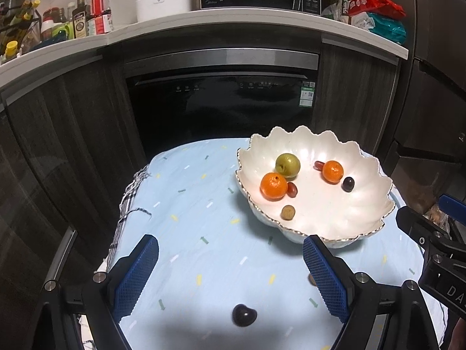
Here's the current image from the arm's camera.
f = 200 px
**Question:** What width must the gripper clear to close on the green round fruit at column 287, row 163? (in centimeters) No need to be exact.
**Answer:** 5

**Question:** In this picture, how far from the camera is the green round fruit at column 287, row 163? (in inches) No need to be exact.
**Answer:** 14

